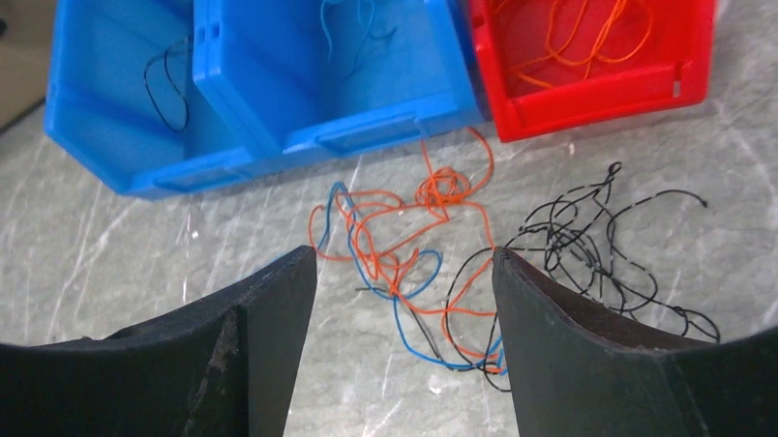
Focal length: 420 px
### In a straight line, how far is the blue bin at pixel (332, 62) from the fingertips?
Approx. 265 millimeters.

